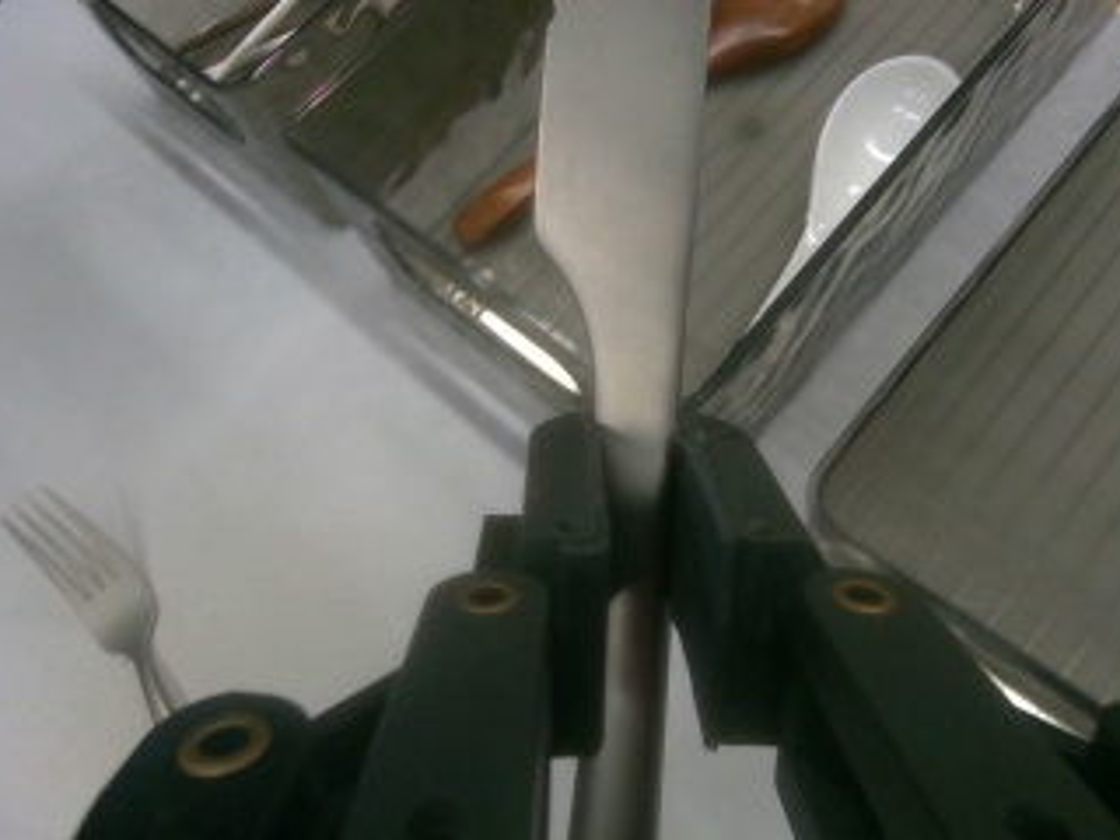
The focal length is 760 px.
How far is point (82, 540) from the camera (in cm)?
27.3
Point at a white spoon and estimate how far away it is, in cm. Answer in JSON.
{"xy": [897, 92], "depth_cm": 25.1}
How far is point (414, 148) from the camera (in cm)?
27.0
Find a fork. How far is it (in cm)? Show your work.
Location: (85, 561)
Edge pixels: (83, 616), (140, 570)
Size in the image = sqrt((140 - 83)^2 + (616 - 570)^2) = 73 px
Actual size ≈ 2.5 cm
Distance from the camera = focal length * actual size / size in the image = 760 * 2.5 / 73 = 26.0 cm
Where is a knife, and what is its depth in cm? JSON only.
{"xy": [624, 43], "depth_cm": 10.0}
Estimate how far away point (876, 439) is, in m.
0.231
